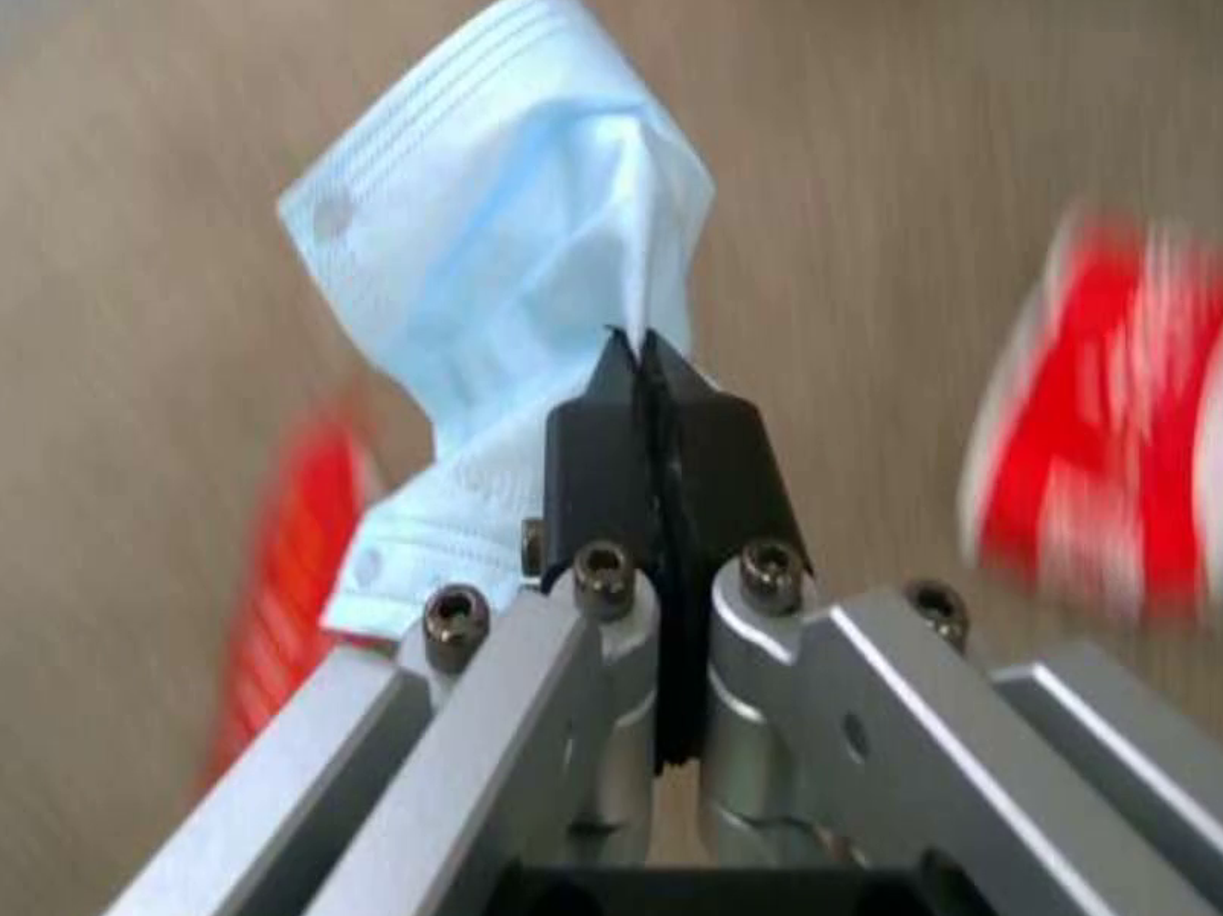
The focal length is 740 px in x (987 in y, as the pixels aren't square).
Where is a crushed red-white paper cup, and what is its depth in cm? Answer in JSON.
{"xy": [1129, 441], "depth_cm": 26.8}
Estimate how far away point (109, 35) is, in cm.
50.4
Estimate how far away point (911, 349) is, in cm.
32.9
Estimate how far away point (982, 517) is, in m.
0.28
